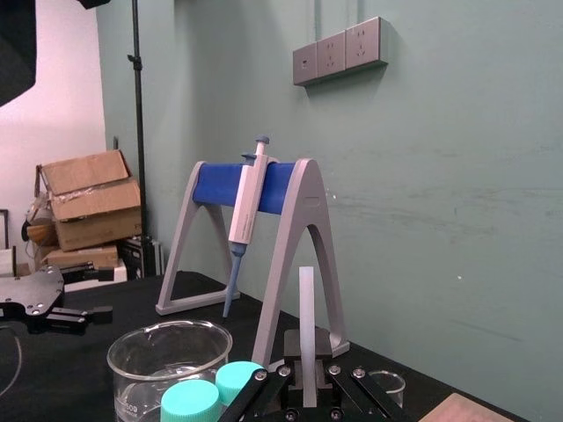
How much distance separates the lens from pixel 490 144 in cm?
59.8

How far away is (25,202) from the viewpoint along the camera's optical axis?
2355 mm

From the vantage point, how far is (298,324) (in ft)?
1.95

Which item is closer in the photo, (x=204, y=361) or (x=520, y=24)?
(x=204, y=361)

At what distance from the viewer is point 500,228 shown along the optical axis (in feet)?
1.96

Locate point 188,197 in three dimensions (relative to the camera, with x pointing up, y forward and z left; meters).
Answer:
(0.035, 0.621, 0.173)

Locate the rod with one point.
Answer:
(307, 317)

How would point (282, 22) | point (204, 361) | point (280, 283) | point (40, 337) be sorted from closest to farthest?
point (204, 361) → point (280, 283) → point (40, 337) → point (282, 22)

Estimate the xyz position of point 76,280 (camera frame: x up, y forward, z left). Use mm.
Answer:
(-79, 422, 255)

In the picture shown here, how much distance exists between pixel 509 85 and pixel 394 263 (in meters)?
0.40

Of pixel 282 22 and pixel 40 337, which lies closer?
pixel 40 337

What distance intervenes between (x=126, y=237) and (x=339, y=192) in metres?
1.44

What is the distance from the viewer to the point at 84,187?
5.708ft

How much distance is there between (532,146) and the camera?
21.74 inches

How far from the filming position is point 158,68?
1.67 metres

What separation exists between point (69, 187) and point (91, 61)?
1.27 meters

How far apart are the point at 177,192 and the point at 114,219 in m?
0.45

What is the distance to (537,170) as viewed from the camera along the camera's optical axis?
0.55 m
